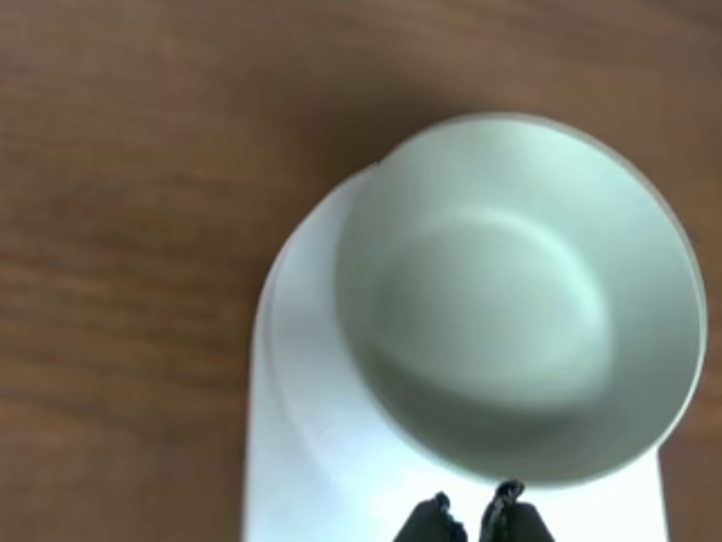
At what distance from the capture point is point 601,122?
35.3 cm

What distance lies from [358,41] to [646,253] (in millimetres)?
174

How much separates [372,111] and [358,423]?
0.498ft

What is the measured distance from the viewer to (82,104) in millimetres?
312

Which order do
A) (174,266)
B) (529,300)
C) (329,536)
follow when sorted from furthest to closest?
(174,266) > (529,300) > (329,536)

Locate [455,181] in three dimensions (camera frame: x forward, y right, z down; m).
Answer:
(0.251, 0.033, -0.031)

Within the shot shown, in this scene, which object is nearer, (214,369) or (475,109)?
(214,369)

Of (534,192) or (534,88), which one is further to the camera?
(534,88)

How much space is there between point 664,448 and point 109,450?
0.711 feet

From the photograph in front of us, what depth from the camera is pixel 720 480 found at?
29.3 cm

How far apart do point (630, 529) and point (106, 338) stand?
204mm

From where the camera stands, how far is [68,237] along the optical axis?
29.2 centimetres

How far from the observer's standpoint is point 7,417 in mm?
266

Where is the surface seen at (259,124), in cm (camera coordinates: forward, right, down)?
(32.1, -4.1, -6.2)

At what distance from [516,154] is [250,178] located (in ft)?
0.385

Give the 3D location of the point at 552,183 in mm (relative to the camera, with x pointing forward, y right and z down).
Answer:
(252, 68, -31)

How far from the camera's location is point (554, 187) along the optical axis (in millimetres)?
253

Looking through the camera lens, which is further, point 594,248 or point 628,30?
point 628,30

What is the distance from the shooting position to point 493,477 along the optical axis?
19.5 centimetres

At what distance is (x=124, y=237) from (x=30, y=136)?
54 mm

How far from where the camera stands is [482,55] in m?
0.355

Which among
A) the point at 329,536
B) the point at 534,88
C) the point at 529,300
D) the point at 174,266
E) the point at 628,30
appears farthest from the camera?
the point at 628,30

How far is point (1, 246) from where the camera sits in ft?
0.940
